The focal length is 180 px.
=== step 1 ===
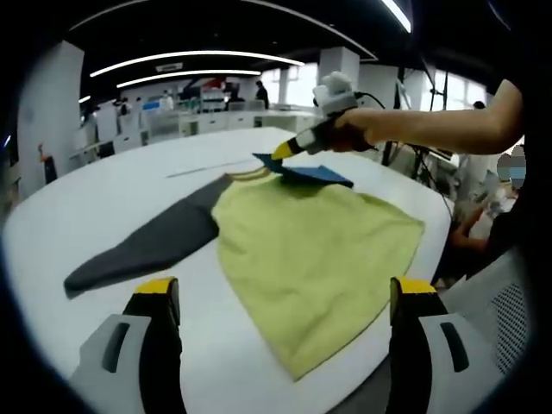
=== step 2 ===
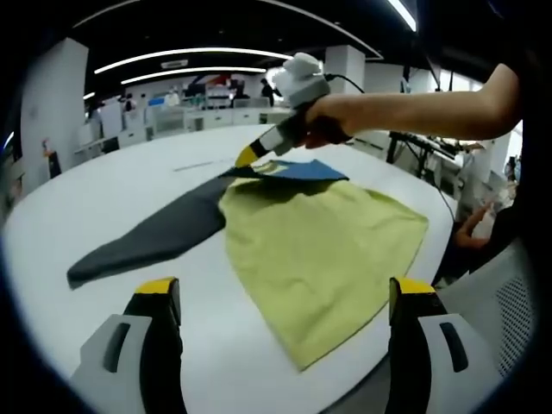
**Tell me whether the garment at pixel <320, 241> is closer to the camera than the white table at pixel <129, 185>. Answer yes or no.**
Yes

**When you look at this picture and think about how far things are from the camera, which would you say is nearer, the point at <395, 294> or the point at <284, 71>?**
The point at <395, 294>

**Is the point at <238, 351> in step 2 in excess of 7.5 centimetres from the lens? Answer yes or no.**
Yes

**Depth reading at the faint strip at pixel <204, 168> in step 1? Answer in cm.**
50 centimetres

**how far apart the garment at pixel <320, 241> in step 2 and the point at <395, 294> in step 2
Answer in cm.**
18 centimetres

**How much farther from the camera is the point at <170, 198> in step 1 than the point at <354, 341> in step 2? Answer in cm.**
21 centimetres

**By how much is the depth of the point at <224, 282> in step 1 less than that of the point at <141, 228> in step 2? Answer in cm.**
4 centimetres

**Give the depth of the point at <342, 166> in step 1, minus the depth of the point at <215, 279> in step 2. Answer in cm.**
40 centimetres

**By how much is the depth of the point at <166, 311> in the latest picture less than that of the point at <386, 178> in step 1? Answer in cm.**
48 centimetres

